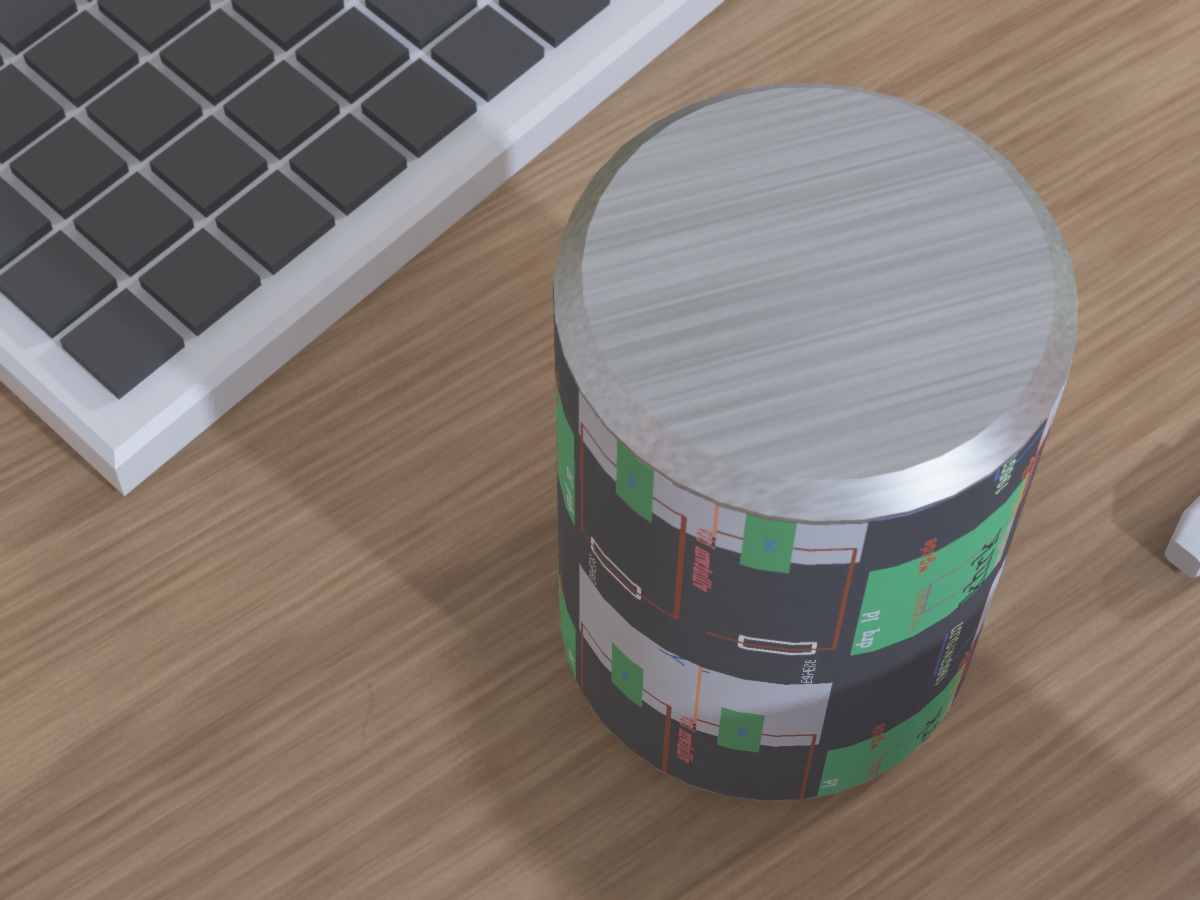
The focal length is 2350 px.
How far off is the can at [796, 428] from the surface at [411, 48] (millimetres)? approx. 184 mm
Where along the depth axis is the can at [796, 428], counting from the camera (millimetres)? approx. 315 mm
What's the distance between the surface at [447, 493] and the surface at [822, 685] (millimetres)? approx. 102 mm
